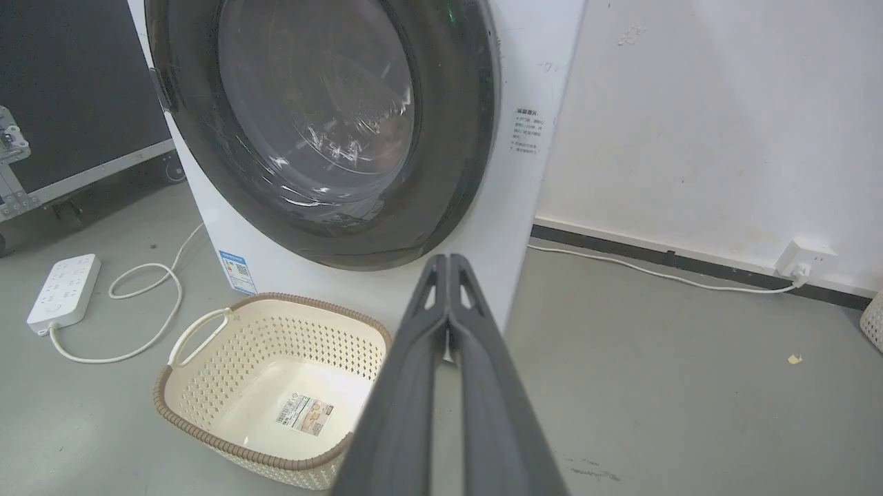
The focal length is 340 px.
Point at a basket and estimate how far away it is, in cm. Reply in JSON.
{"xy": [265, 393], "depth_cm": 58.9}
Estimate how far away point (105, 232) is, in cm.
97.5
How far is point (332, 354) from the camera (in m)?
0.618
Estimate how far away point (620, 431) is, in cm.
57.3
